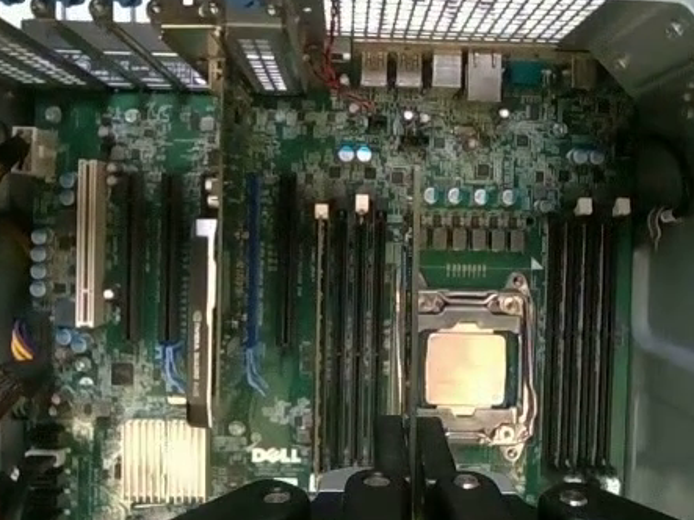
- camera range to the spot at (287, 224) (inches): 13.0
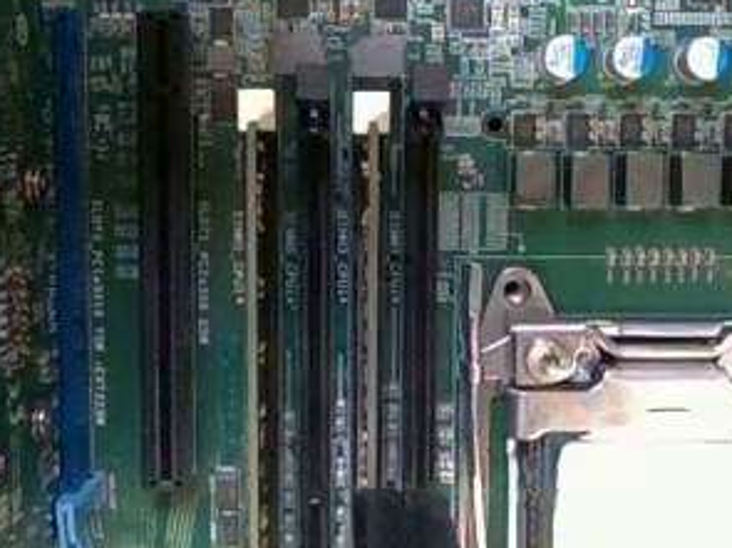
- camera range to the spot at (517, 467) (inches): 7.5
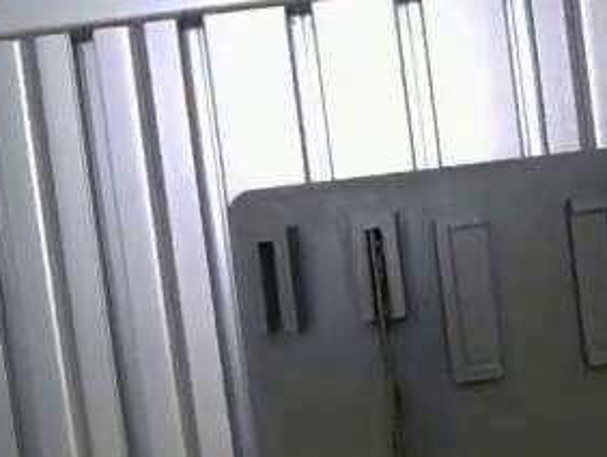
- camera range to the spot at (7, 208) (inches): 12.9
